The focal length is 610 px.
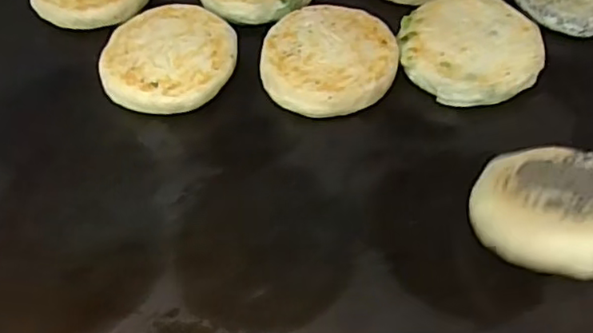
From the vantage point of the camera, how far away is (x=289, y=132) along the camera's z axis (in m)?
0.508

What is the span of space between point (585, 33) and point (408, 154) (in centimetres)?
21.9

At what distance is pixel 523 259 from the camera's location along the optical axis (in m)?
0.390

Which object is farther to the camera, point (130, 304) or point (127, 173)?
point (127, 173)

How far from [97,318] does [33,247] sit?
8.2 centimetres

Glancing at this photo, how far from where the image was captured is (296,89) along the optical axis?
0.499 m

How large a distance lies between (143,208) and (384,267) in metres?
0.187

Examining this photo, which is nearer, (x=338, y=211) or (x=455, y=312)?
(x=455, y=312)

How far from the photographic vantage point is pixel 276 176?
47.7cm

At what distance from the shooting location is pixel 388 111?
0.523 metres

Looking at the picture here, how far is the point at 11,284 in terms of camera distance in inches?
16.88

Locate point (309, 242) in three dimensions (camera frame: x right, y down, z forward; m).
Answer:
(0.009, 0.054, 0.437)

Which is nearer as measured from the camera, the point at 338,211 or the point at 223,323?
the point at 223,323

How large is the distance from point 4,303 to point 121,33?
258 millimetres

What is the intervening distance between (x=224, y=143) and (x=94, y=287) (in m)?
0.151

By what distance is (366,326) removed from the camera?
40.7cm

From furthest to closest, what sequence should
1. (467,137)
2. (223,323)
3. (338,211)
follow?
(467,137) → (338,211) → (223,323)

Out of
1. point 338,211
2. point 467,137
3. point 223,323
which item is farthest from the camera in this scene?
point 467,137

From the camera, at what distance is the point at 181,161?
49.3 centimetres

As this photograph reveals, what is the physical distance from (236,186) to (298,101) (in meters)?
0.089

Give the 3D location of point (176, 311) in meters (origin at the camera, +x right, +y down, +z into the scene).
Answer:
(-0.082, 0.098, 0.416)

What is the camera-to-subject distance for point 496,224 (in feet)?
1.305

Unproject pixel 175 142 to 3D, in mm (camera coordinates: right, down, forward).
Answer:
(-101, -20, 507)
